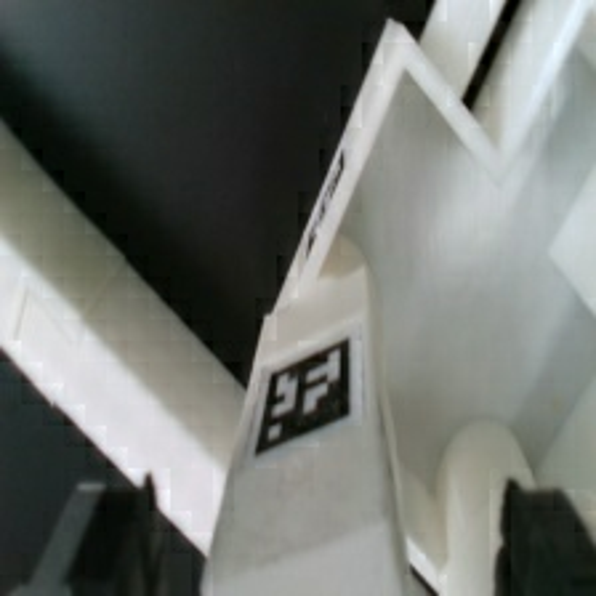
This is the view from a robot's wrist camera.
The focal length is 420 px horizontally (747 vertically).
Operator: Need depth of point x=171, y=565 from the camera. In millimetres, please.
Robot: 178 mm
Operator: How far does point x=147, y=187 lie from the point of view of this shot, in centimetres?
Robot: 14.4 cm
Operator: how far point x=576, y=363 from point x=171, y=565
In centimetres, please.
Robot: 16.2 cm
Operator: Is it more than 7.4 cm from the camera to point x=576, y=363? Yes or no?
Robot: yes
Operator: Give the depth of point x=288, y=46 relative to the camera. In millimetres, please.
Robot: 132 mm
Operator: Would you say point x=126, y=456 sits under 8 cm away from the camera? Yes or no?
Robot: no
